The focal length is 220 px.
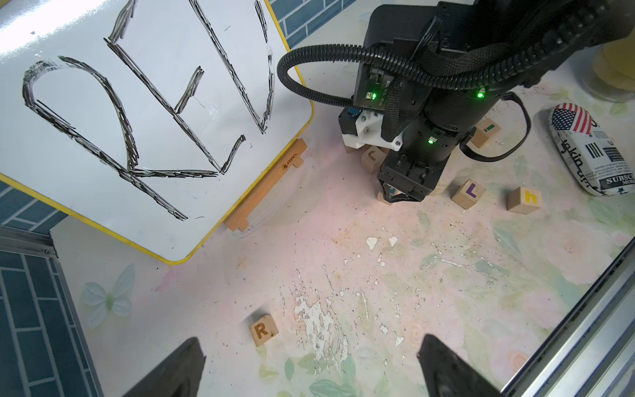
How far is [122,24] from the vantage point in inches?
8.80

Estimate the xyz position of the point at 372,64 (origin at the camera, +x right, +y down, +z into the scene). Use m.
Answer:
(0.048, -0.106, 0.169)

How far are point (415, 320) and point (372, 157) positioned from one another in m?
0.255

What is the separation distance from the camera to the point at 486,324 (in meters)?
0.323

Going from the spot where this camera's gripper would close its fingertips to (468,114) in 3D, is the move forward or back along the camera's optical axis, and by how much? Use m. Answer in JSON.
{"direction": "forward", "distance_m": 0.090}

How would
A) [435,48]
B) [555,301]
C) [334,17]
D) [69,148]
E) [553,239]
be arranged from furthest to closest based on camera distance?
[334,17] > [553,239] > [555,301] > [69,148] > [435,48]

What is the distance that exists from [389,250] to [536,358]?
231 millimetres

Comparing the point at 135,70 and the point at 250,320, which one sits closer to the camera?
the point at 135,70

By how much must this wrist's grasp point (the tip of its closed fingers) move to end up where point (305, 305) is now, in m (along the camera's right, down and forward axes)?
(-0.008, 0.090, 0.264)

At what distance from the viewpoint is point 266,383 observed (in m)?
0.331

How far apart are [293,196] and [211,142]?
164 mm

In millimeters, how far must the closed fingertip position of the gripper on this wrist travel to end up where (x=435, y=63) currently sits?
180

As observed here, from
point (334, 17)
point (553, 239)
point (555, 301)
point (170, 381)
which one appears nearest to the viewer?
point (170, 381)

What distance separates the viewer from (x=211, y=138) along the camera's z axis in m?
0.313

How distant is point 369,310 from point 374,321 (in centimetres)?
1.5

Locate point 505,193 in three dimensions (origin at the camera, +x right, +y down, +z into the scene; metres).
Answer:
(0.332, -0.030, 0.378)

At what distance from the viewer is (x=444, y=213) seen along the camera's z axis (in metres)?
0.379

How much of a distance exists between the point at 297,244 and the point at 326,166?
152mm

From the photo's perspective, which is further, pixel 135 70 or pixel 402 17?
pixel 135 70

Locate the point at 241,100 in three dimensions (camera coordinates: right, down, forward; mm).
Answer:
(-100, -151, 319)

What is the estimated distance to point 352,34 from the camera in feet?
1.751

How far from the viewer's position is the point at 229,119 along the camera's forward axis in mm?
318

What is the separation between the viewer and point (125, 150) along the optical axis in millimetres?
259

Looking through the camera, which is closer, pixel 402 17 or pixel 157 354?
pixel 402 17

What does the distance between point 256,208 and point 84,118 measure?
247 mm

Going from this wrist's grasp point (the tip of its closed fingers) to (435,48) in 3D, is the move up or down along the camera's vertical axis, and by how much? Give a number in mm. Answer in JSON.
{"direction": "up", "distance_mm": 159}

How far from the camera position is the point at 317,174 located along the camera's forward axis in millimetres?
429
